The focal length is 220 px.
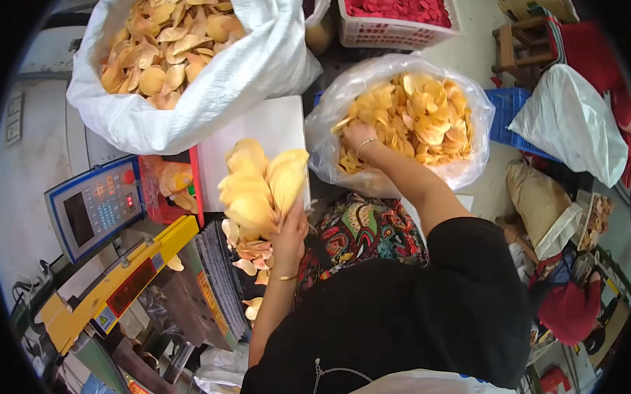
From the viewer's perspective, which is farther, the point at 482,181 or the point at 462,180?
the point at 482,181

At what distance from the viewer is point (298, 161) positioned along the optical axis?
1.138 feet

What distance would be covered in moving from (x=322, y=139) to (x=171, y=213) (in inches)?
19.79

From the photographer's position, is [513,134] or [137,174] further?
[513,134]

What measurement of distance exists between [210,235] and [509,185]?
1.783m

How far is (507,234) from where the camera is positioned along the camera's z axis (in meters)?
1.023

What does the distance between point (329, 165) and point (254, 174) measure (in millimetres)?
275

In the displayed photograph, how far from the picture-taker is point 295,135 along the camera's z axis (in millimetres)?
476

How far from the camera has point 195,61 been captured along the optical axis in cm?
28.6

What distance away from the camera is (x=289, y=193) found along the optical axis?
323 mm

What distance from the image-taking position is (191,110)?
0.545 ft

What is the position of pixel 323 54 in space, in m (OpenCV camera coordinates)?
(0.033, -0.704, 0.888)

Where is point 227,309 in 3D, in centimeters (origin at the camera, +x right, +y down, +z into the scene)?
(-29.6, 36.9, 60.2)

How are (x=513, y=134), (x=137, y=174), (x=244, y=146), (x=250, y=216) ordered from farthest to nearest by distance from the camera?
(x=513, y=134) > (x=137, y=174) > (x=244, y=146) > (x=250, y=216)

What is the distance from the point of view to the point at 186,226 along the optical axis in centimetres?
28.8

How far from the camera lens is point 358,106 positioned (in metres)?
0.534

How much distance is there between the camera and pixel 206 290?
513 mm

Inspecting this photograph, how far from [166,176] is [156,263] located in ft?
1.228

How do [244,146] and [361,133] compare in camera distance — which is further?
[361,133]

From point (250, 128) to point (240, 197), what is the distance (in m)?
0.268

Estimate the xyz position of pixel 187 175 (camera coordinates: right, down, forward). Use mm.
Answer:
(-334, -58, 492)

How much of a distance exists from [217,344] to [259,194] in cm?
68.5

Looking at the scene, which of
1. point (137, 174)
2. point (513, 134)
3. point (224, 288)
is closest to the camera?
point (137, 174)
